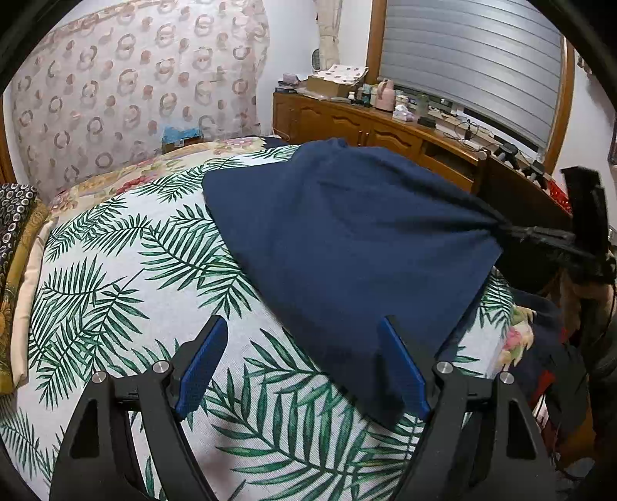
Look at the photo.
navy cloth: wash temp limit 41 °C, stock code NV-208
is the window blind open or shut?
The window blind is shut.

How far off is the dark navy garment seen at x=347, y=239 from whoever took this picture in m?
0.22

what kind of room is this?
a bedroom

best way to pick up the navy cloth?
pinch an edge and lift gently

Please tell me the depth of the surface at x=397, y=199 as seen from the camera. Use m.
0.25

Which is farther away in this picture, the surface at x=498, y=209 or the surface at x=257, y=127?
surface at x=257, y=127

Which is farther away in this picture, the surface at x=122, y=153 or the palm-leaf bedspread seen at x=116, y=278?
surface at x=122, y=153

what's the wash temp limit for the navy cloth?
The navy cloth's wash temp limit is 41 °C.

